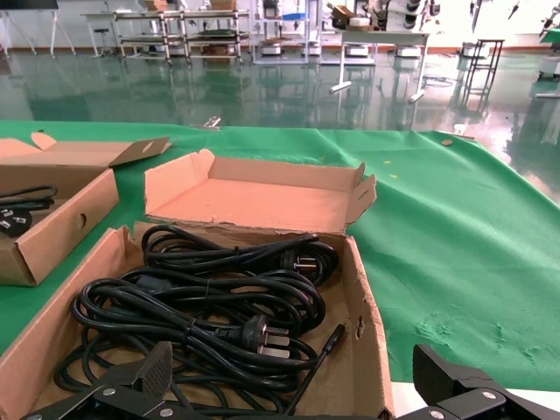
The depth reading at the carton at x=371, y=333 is 0.8 ft.
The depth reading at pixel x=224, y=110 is 9.8 ft.
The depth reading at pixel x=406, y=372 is 0.9 ft.
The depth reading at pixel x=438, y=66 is 12.9 ft.
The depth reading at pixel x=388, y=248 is 1.3 ft.
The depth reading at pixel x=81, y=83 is 12.6 ft.
